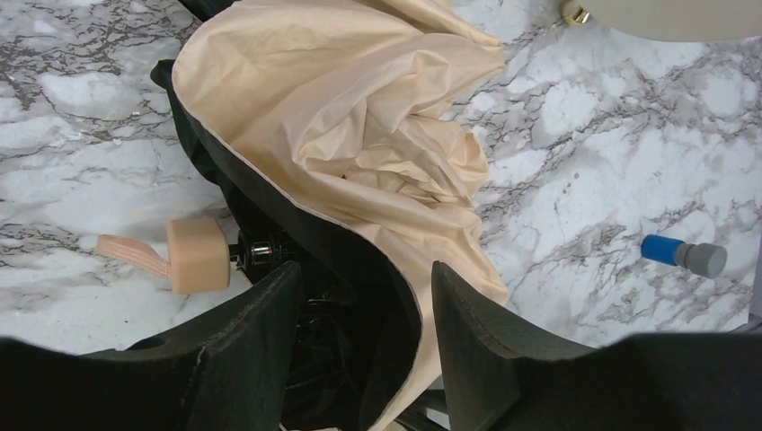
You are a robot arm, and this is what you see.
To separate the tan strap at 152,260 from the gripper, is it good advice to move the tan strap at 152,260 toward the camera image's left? Yes.
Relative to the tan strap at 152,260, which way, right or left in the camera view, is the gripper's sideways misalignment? Right.
